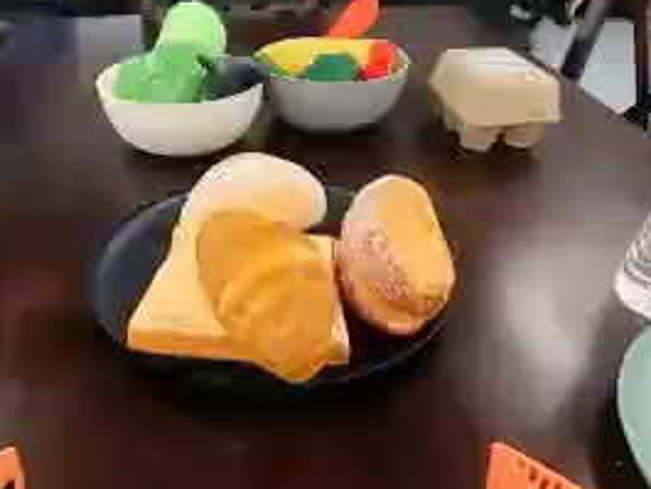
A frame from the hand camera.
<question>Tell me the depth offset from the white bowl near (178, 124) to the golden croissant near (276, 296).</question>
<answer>Approx. -26.2 centimeters.</answer>
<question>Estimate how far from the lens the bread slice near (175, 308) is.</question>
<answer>Approx. 31.7 centimeters.</answer>
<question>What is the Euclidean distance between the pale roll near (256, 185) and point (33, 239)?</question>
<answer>Approx. 18.3 centimeters.</answer>
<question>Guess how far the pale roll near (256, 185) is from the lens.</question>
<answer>Approx. 43.2 centimeters.</answer>
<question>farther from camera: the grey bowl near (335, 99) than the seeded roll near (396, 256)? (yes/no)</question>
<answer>Yes.</answer>
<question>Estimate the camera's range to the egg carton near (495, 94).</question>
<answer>Approx. 60.4 centimeters.</answer>
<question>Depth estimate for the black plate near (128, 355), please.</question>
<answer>Approx. 33.3 centimeters.</answer>
